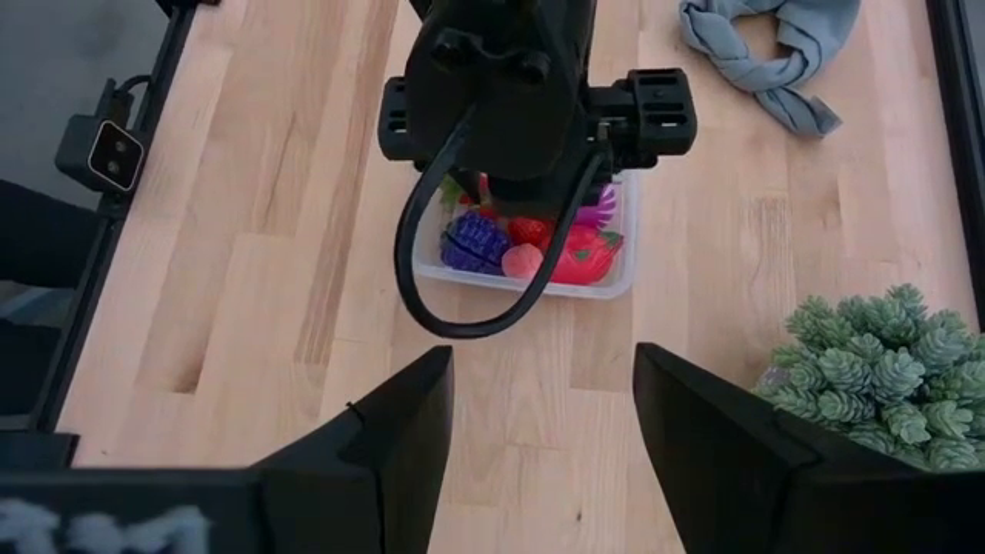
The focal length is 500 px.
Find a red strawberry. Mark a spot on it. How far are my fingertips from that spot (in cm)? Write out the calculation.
Where the fingertips would meet: at (544, 365), depth ≈ 10.9 cm
Red strawberry: at (593, 245), depth ≈ 36.4 cm
Forward = object depth - fingertip depth = 36.4 - 10.9 = 25.5 cm
Right of the fingertips ≈ 6.1 cm
Down from the fingertips ≈ -4.4 cm
Total distance = sqrt(forward^2 + right^2 + down^2) = sqrt(25.5^2 + 6.1^2 + (-4.4)^2) = 26.6 cm
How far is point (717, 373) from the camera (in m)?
0.396
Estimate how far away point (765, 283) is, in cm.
41.9
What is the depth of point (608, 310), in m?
0.405
